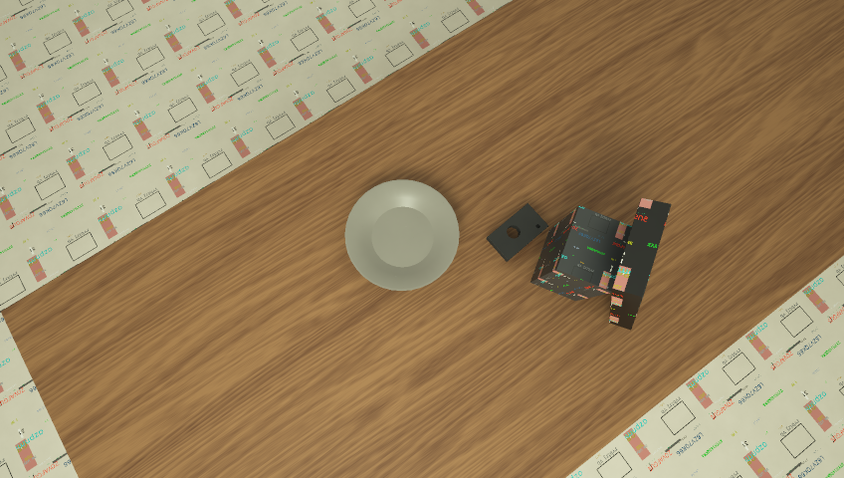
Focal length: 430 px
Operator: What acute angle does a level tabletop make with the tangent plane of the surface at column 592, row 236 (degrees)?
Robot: 0
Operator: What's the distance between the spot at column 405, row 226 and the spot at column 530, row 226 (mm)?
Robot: 163
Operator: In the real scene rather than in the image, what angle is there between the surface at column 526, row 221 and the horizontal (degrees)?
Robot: 0
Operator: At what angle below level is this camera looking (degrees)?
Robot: 77
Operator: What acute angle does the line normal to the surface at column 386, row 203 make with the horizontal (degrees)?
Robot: 61
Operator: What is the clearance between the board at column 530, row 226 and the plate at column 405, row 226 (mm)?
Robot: 38
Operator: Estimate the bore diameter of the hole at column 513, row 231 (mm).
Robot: 18
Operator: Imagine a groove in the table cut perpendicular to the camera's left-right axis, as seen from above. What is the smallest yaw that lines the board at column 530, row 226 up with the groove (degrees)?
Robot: 50
